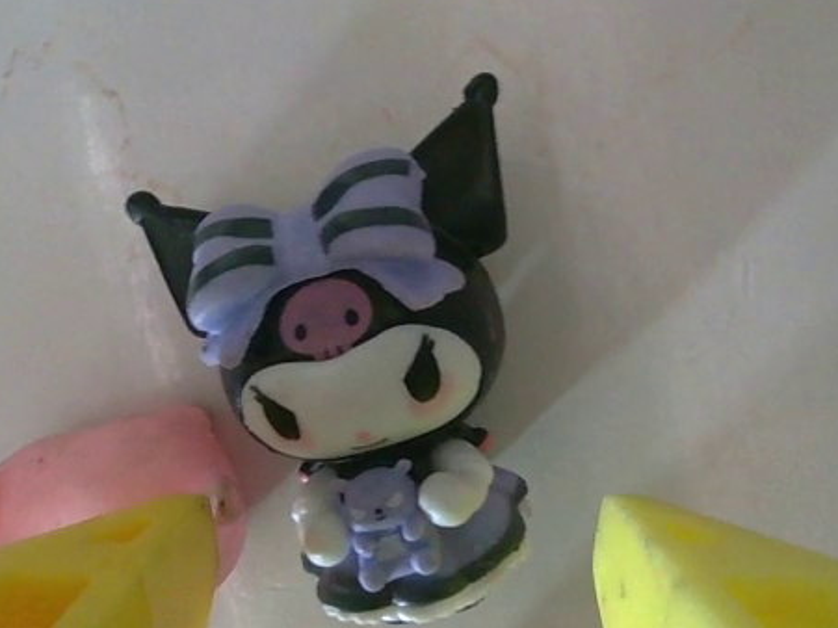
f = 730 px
Query: Tell me which way, left or right, the TCP should go for the pink pig seen at x=75, y=476. Use a full sentence.
Result: In the photo, the pink pig seen at x=75, y=476 is found to the left of the gripper.
Query: Along the tool's up/down axis, how far is the figurine seen at x=348, y=316 from the gripper's pointing line in cm? Use a full sentence.
Result: In the tool frame, the figurine seen at x=348, y=316's up/down displacement from the approach line is 2.9cm up.
Query: How far forward, along the gripper's axis, is the pink pig seen at x=75, y=476 from the tips of the jaws in cm? Use a full sentence.
Result: Along where the gripper points, the separation between its tips and the pink pig seen at x=75, y=476 is 0.6cm.
Query: Please report the left/right offset of the figurine seen at x=348, y=316 from the gripper. In cm, please. Use a full sentence.
Result: The left-right offset of the figurine seen at x=348, y=316 with respect to the end effector is 0.7cm left.
